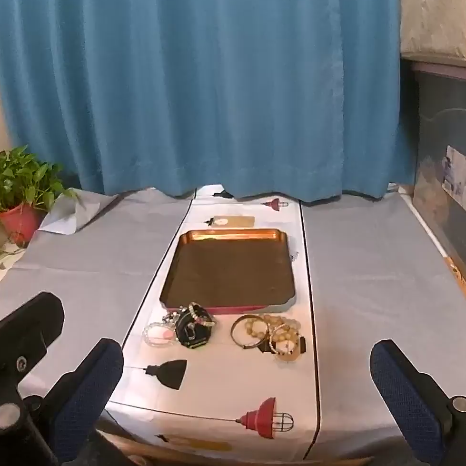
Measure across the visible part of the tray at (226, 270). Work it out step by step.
True size ≈ 26.3 cm
Edge pixels: (168, 271), (292, 271)
Apparent size = 292 - 168 = 124 px
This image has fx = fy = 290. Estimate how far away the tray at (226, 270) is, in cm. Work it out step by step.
Depth = focal length × true size / apparent size = 290 × 26.3 / 124 = 61.5 cm
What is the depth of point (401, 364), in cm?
9.2
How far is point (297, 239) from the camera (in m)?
0.693
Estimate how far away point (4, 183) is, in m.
0.627
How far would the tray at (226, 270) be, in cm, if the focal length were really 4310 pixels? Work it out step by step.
Depth = focal length × true size / apparent size = 4310 × 26.3 / 124 = 914.1 cm
